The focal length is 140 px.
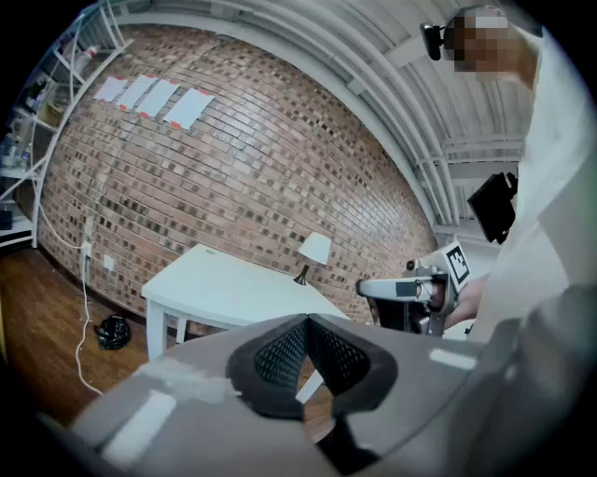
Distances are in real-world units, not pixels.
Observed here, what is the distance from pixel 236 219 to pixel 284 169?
47.4 cm

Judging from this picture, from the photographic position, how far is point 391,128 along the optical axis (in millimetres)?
1211

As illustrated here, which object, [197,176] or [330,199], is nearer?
[197,176]

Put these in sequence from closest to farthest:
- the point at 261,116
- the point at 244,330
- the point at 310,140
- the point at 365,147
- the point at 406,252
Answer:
the point at 244,330 < the point at 261,116 < the point at 310,140 < the point at 365,147 < the point at 406,252

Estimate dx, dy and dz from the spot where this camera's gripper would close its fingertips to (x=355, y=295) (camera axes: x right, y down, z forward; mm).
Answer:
(556, 515, 1314)

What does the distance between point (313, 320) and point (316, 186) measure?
1055 millimetres

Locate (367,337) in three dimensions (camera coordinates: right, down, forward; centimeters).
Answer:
(3.6, 5.4, 6.8)

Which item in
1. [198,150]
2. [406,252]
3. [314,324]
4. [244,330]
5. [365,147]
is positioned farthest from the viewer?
[406,252]

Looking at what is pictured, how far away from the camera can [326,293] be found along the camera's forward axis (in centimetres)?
123.1

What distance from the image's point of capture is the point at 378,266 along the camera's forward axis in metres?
1.514

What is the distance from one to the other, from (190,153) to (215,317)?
931 mm

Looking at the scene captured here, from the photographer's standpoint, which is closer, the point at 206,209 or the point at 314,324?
the point at 314,324

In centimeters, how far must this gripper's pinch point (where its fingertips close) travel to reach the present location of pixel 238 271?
64.0

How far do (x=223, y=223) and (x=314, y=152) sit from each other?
84.0 centimetres

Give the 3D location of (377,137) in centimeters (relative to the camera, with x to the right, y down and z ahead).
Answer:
(79.5, -114.7, 121.2)

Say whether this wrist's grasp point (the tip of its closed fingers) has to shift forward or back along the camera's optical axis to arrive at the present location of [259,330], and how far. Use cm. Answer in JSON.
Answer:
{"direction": "back", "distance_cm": 3.0}

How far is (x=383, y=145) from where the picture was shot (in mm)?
1266

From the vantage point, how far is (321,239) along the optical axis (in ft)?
2.994

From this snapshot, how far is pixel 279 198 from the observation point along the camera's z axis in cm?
92.8

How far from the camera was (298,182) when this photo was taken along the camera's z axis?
0.963 metres

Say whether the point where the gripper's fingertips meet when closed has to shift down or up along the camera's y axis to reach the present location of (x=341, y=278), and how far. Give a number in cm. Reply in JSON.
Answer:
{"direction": "down", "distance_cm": 27.5}

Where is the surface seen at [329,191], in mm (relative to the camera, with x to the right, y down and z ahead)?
(210, -418, 1085)

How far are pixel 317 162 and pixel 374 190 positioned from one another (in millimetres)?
692

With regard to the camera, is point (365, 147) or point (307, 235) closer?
point (307, 235)

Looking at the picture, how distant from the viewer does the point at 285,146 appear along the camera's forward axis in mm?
880

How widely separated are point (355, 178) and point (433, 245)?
261.1 centimetres

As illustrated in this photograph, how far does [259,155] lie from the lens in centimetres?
82.0
